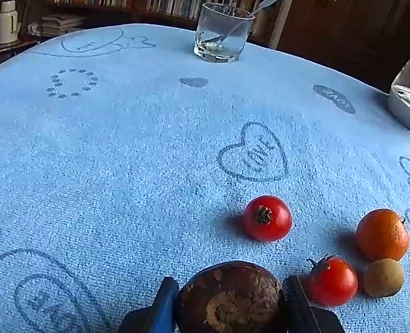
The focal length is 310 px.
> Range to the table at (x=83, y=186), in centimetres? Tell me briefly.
Approximately 17.9 cm.
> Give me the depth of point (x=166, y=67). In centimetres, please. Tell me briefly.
Somewhere near 34.7 cm.
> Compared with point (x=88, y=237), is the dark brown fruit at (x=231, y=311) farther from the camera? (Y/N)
N.
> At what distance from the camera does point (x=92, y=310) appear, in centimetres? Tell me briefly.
The camera is 12.1 cm from point (x=92, y=310).
